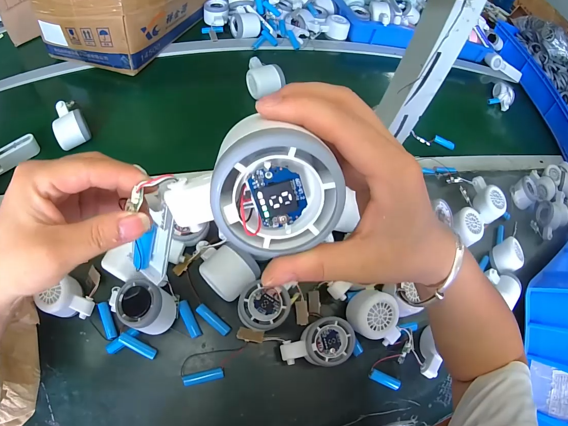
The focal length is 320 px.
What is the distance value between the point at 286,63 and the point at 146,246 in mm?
609

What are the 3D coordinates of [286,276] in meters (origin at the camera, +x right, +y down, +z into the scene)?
(0.001, 0.028, 0.140)

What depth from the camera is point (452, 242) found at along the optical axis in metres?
0.17

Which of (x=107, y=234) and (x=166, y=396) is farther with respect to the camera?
(x=166, y=396)

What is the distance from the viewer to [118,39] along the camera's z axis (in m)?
0.45

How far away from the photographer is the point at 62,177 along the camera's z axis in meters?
0.13

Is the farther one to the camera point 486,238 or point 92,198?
point 486,238

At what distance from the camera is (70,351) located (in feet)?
1.03

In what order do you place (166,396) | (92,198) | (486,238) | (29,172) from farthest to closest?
(486,238) > (166,396) > (92,198) > (29,172)

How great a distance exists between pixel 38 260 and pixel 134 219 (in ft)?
0.18

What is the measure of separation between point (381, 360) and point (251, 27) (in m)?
0.67

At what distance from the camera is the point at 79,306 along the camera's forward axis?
317 mm

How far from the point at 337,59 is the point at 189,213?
2.452ft

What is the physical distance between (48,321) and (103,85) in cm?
52.4

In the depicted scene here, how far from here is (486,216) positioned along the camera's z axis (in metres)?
0.48

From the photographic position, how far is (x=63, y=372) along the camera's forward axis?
0.30 metres

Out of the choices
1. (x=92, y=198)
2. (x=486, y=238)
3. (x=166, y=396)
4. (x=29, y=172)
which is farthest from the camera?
(x=486, y=238)

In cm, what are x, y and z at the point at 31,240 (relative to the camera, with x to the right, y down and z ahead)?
(-11.9, 1.4, 11.5)

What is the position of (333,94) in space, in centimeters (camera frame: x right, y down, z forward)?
(2.6, -5.7, 14.5)

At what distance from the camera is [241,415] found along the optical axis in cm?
33.1

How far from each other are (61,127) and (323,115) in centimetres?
47.2

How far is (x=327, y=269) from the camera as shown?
14.7 cm

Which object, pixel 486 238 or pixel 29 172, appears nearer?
pixel 29 172
